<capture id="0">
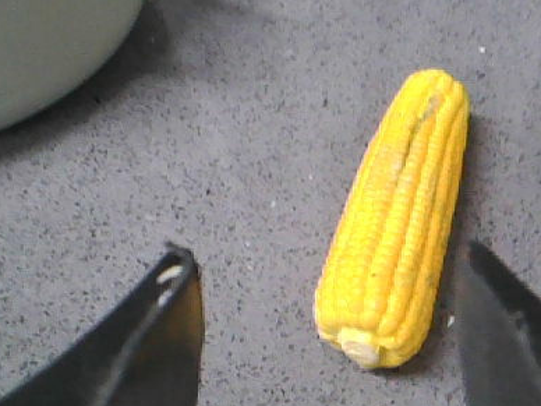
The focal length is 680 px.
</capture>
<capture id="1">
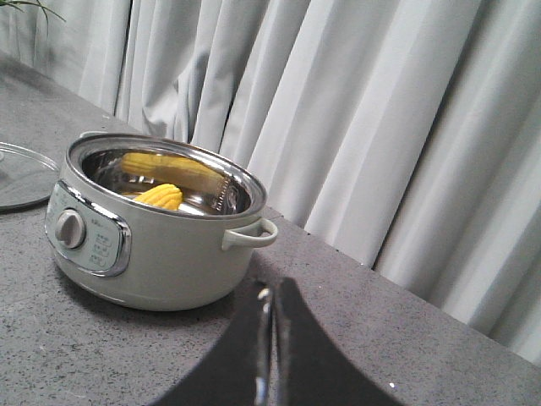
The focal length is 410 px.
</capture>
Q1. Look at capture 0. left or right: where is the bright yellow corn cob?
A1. right

